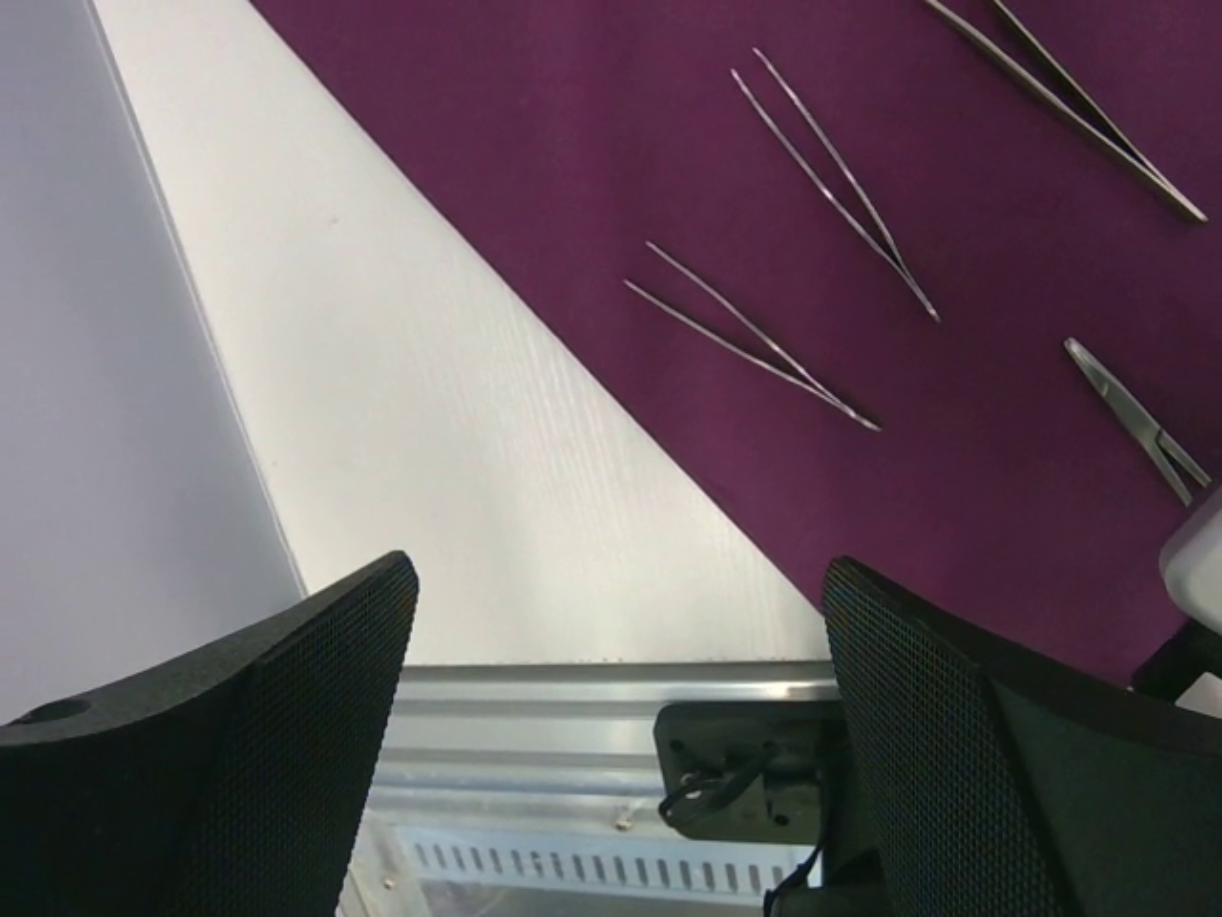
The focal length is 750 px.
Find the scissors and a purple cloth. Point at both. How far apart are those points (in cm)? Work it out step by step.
Scissors: pixel (1138, 421), depth ≈ 23.7 cm
Purple cloth: pixel (575, 132), depth ≈ 24.5 cm
Difference across the image ≈ 20.5 cm
Depth difference = 24.5 - 23.7 = 0.8 cm
Straight-line distance = √(difference across the image² + depth difference²) = √(20.5² + 0.8²) = 20.5 cm
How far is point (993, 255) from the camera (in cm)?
23.0
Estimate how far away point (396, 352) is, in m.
0.29
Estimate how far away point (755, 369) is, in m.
0.26
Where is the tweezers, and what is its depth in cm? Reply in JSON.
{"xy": [1079, 109], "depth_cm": 21.0}
